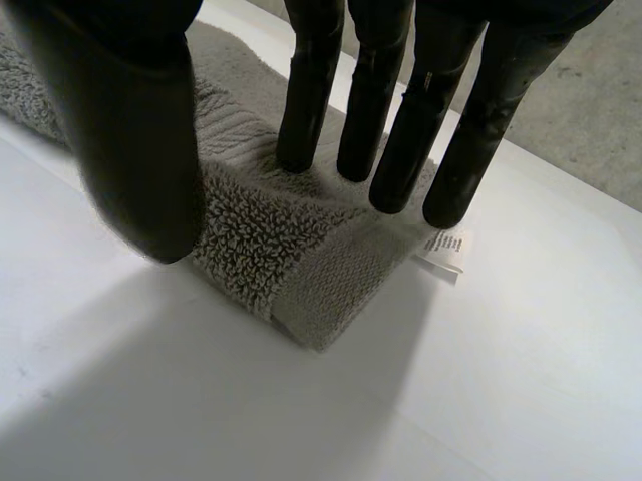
[INFO] camera depth of the point at (621, 70): 0.482 metres
[INFO] the point at (616, 90) to the point at (605, 139) straight line: 0.061 metres
[INFO] depth to the point at (538, 97): 0.529 metres
[INFO] depth reading for the point at (616, 90): 0.492 metres
